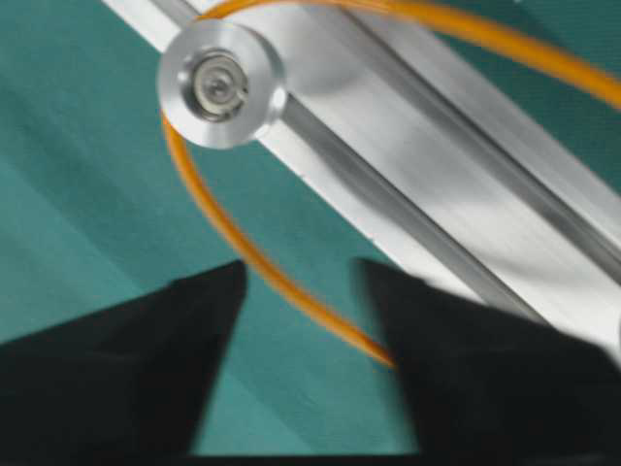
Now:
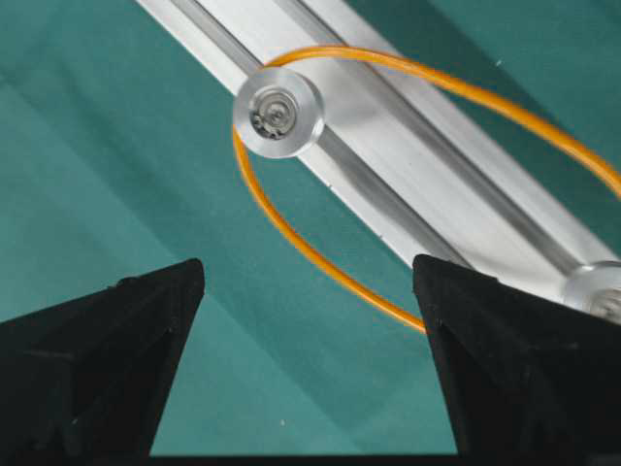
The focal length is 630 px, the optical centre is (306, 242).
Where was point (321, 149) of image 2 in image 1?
[288, 127]
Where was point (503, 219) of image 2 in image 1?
[533, 212]
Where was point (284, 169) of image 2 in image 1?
[241, 155]
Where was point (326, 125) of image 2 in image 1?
[291, 95]
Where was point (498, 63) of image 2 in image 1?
[517, 0]
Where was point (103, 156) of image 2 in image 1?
[19, 145]
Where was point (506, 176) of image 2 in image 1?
[538, 154]
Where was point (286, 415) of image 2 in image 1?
[267, 450]
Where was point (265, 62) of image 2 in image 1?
[203, 12]
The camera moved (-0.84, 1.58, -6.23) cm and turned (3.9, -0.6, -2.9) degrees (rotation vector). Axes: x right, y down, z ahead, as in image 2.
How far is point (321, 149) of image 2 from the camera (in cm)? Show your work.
Match in image 1: (288, 127)
Lens distortion: small
Without the rotation = (288, 127) rotated by (-3.9, 0.6, 2.9) degrees = (299, 170)
Disparity in x = 299 - 321 = -22 px
Pixels from centre = 299 - 306 = -7 px
Depth = (focal length * move right - pixels from centre * move ahead) / disparity = (630 * (-0.84) - (-7) * (-6.23)) / (-22) = (-529.2 - 43.61) / (-22) = -572.81 / (-22) = 26.0 cm
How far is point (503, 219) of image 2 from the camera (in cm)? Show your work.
Match in image 1: (533, 212)
Lens distortion: small
Without the rotation = (533, 212) rotated by (-3.9, 0.6, 2.9) degrees = (541, 267)
Disparity in y = 267 - 219 = 48 px
Pixels from centre = 267 - 242 = 25 px
Depth = (focal length * move down - pixels from centre * move ahead) / disparity = (630 * 1.58 - 25 * (-6.23)) / 48 = (995.4 - (-155.75)) / 48 = 1151.15 / 48 = 24.0 cm
